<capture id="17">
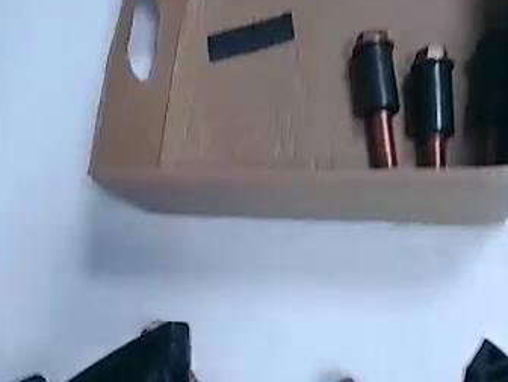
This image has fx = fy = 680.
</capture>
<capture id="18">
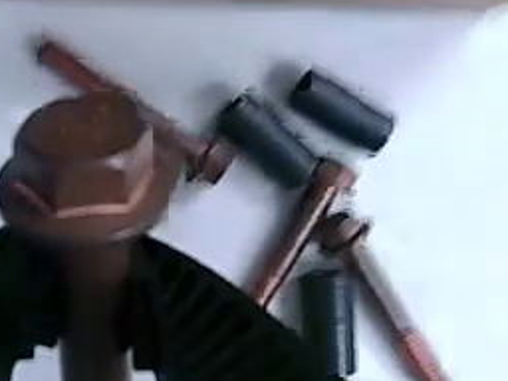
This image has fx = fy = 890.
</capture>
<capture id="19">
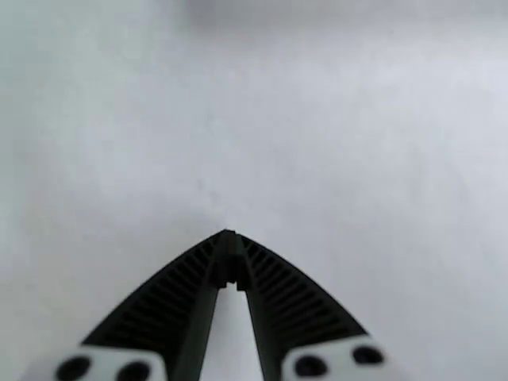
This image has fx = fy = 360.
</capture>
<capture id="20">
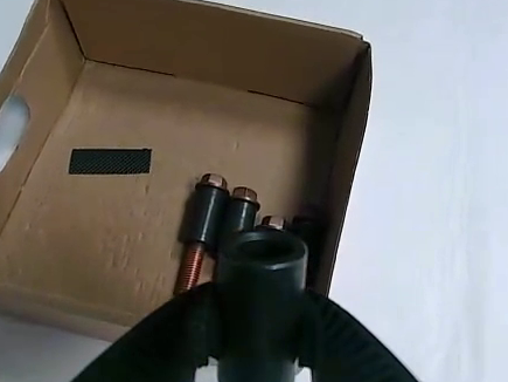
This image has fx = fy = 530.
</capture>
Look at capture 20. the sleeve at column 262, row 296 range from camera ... 12 cm
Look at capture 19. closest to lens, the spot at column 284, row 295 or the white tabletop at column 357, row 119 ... The spot at column 284, row 295
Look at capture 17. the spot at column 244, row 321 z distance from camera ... 34 cm
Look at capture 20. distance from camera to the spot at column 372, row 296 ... 29 cm
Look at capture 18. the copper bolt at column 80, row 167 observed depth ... 11 cm
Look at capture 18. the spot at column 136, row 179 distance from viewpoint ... 11 cm
